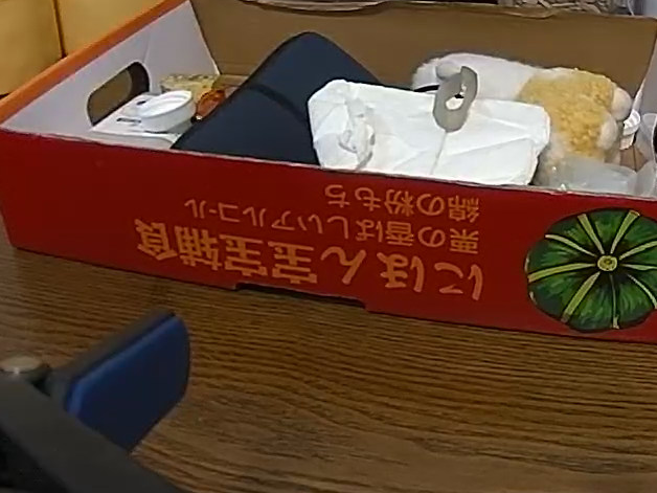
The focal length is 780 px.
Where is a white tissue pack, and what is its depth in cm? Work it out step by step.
Pixel: (365, 128)
Opposite edges: (310, 121), (542, 149)
Apparent size = √((542 - 310)² + (149 - 121)²) = 234 px
Physical size ≈ 10.6 cm
Distance from the camera = focal length × physical size / apparent size = 780 × 10.6 / 234 = 35.3 cm
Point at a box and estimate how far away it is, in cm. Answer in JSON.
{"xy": [400, 246], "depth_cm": 29.6}
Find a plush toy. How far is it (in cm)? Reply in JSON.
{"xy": [586, 109], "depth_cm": 35.3}
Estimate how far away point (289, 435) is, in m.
0.26
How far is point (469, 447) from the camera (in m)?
0.25
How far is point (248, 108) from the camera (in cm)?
34.8
